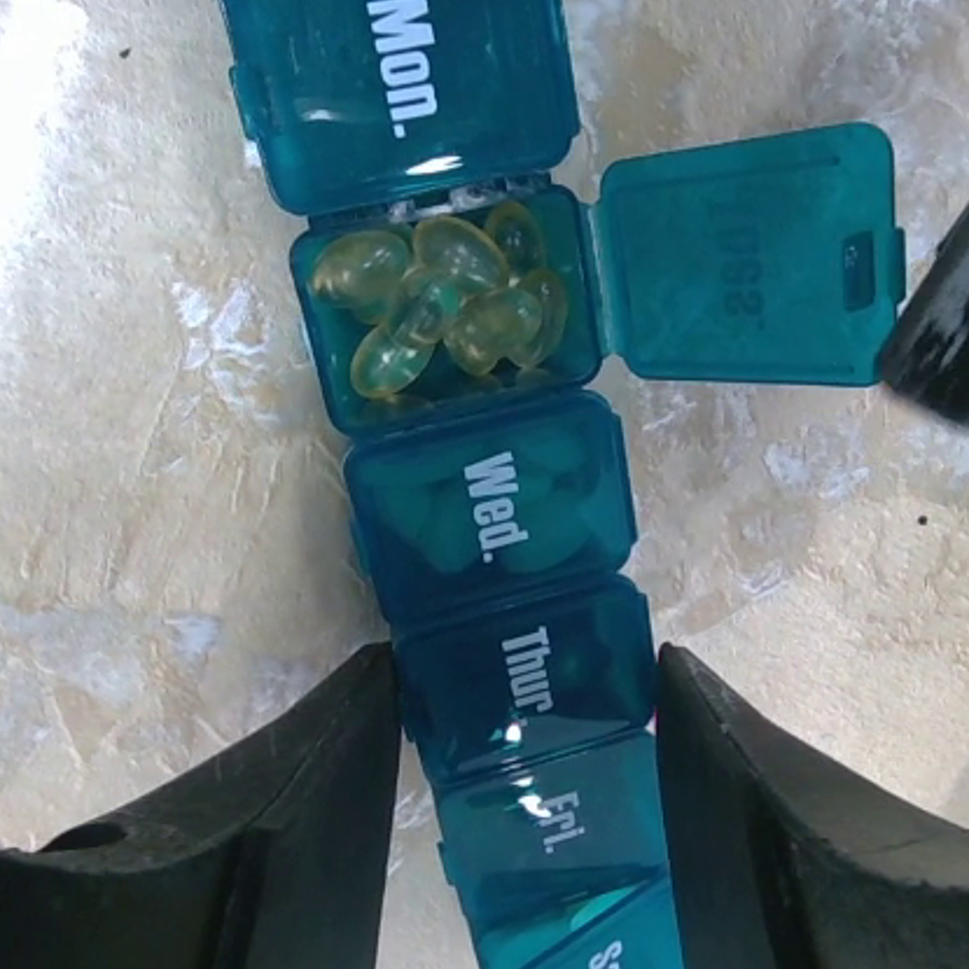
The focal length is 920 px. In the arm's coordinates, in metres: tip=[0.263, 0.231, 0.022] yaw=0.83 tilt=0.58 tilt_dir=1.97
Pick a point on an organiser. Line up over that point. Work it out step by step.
Organiser: pixel (407, 106)
Going straight down, the gripper lands at: (528, 663)
Gap right in the image ≈ -0.018 m
Gap up in the image ≈ 0.080 m
Image right, in the arm's axes = (cos(yaw), sin(yaw)) = (cos(0.83), sin(0.83)) = (0.675, 0.738)
Image up, in the arm's axes = (-sin(yaw), cos(yaw)) = (-0.738, 0.675)
Move = gap right * image right + gap up * image up = -0.018 * (0.675, 0.738) + 0.080 * (-0.738, 0.675) = (-0.071, 0.041) m
Target = tip + move = (0.263, 0.231) + (-0.071, 0.041) = (0.192, 0.272) m
Length of the move = sqrt((-0.071)^2 + 0.041^2) = 0.082 m
Lined up before the move (within 0.02 m)? 0.082 >= 0.02, so no
